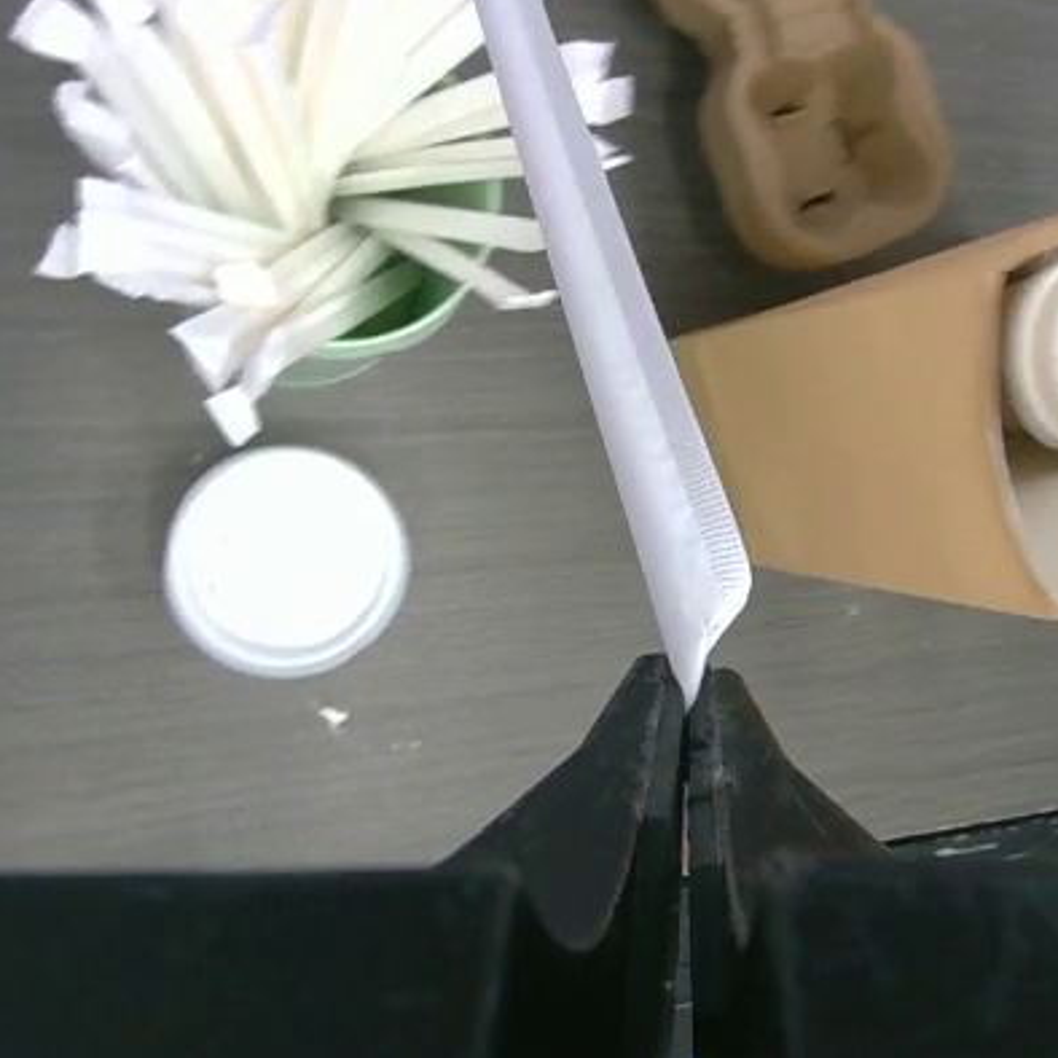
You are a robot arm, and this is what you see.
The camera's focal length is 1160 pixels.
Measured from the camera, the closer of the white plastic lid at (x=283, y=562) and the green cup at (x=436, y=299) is the green cup.
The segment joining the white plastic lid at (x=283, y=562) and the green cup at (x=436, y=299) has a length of 14.2 cm.
